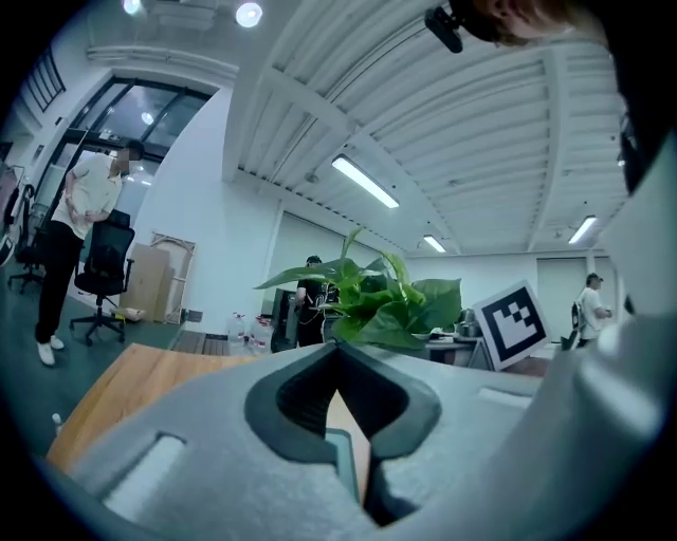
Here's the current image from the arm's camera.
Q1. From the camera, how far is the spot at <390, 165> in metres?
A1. 1.71 metres

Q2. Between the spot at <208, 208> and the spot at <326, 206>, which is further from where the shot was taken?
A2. the spot at <326, 206>

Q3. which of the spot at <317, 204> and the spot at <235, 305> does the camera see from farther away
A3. the spot at <317, 204>

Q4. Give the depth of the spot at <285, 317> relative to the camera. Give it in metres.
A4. 2.40 metres

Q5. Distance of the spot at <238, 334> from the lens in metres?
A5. 2.23 metres

